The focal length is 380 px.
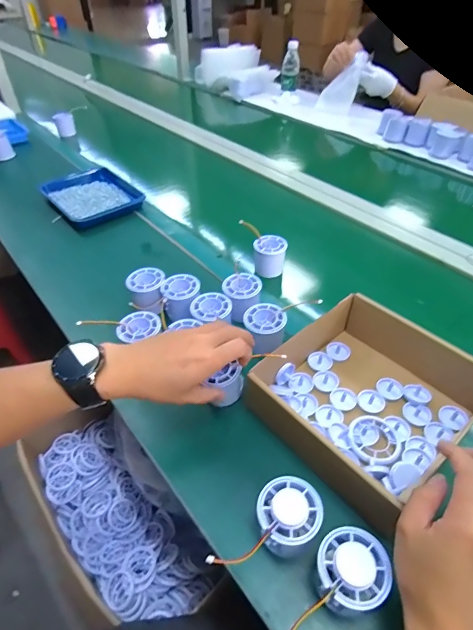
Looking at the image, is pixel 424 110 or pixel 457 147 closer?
pixel 457 147

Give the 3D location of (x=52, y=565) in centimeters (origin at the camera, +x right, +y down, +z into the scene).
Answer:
(-46.1, 62.7, 96.0)

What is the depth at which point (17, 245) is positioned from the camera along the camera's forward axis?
29.77 inches

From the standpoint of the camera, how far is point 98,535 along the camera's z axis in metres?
0.71

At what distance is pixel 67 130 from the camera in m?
1.15

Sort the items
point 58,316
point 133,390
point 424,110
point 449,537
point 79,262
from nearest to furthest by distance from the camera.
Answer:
point 449,537
point 133,390
point 58,316
point 79,262
point 424,110

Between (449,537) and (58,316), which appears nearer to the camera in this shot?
(449,537)

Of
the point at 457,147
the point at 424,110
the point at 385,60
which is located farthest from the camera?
the point at 385,60

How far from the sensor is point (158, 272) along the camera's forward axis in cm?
57.5

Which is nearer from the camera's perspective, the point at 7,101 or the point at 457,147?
the point at 457,147

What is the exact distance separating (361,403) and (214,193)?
174.8cm

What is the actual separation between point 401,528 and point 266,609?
0.14m

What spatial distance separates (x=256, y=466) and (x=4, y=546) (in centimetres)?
91.8

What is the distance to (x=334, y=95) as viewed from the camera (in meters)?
1.27

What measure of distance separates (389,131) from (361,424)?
95.3 cm

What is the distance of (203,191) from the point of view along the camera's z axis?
6.833 feet

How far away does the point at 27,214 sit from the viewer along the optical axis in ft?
2.82

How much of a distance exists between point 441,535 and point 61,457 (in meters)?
0.77

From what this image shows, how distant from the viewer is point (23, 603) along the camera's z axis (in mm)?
911

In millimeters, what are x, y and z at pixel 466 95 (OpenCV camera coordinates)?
(748, -713, 1248)

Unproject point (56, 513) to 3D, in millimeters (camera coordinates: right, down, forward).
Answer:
(-349, 385, 745)

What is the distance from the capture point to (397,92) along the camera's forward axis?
4.245 feet

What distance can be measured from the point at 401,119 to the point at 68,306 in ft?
3.28
